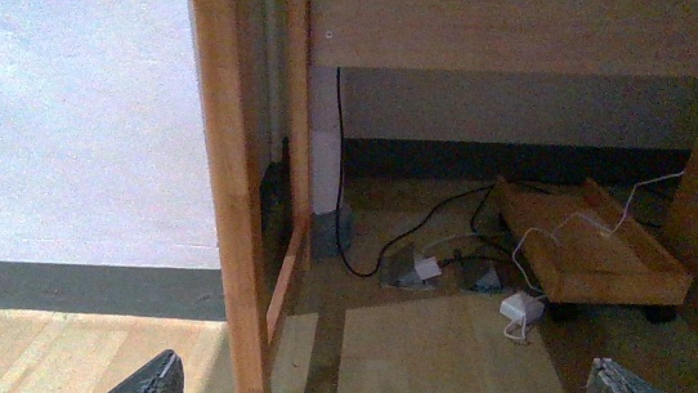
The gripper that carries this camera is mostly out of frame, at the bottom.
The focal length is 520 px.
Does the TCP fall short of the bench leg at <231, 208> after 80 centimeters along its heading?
no

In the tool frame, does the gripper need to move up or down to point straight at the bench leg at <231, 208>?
down

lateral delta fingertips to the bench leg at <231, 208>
11.3 centimeters to the left

